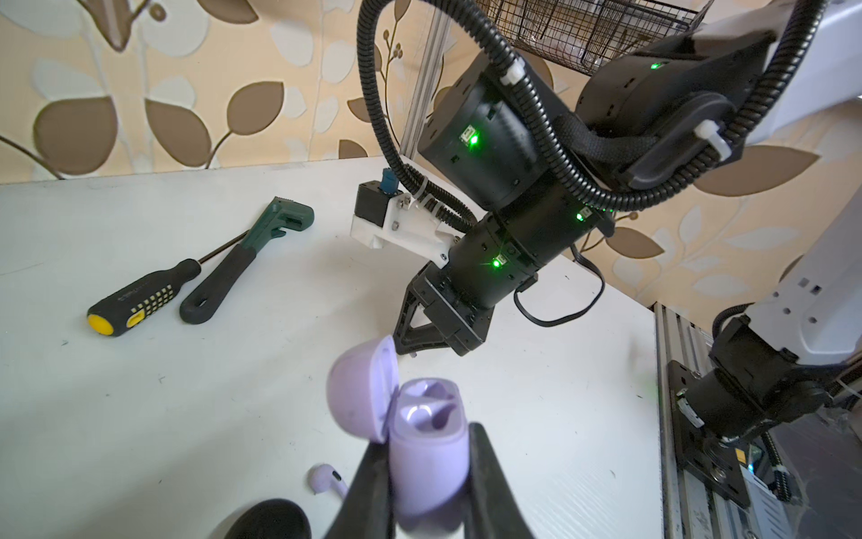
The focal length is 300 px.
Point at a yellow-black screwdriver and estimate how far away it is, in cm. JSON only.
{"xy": [118, 313], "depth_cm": 23.4}
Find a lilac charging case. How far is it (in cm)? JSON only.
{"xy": [414, 416], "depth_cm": 7.7}
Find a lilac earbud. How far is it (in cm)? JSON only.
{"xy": [324, 479], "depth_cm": 21.6}
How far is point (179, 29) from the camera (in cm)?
39.2
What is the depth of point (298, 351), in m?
0.287
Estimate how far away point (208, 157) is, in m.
0.492
